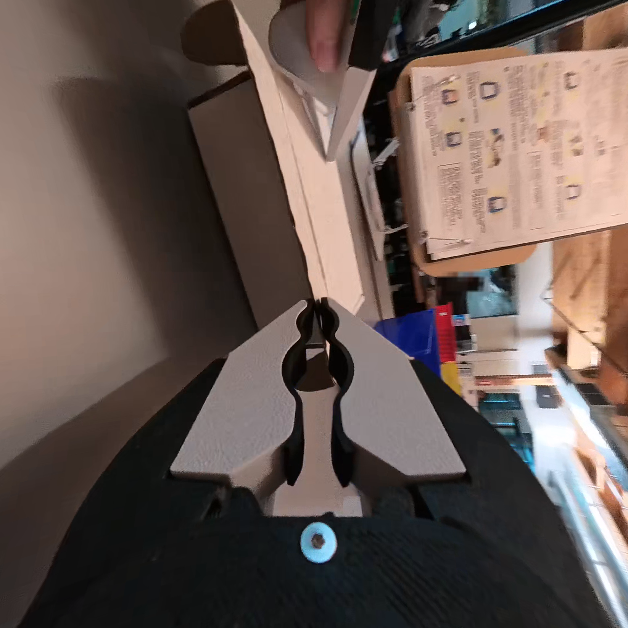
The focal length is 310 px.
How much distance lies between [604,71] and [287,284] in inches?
28.99

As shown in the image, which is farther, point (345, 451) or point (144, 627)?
point (345, 451)

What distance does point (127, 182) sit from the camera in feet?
0.459

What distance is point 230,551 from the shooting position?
4.7 centimetres

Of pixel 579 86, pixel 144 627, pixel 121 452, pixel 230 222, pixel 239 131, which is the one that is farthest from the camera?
pixel 579 86

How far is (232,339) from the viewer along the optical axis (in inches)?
7.53

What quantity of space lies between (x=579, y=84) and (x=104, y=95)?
72.7cm

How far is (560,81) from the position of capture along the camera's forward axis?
52.4 centimetres

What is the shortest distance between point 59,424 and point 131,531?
0.074 m

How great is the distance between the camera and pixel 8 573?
0.086 metres

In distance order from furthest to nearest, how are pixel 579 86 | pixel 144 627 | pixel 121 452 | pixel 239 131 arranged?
pixel 579 86
pixel 239 131
pixel 121 452
pixel 144 627

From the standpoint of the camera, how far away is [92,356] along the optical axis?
11.6cm

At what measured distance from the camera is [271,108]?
0.467ft

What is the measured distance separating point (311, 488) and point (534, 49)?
7.281 meters

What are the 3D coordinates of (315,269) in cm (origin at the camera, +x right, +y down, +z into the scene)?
(0.1, -2.3, 16.2)

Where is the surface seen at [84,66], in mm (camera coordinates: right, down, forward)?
(-92, -98, 129)

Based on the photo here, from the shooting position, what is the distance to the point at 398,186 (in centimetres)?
173.5

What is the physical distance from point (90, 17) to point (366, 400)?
0.618 ft

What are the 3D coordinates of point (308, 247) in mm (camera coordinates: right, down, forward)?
(-3, -33, 157)

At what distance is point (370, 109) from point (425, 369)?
1.983m

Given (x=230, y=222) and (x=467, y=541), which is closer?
(x=467, y=541)

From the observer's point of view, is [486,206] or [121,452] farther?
[486,206]

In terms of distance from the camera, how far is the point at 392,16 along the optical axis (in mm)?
143
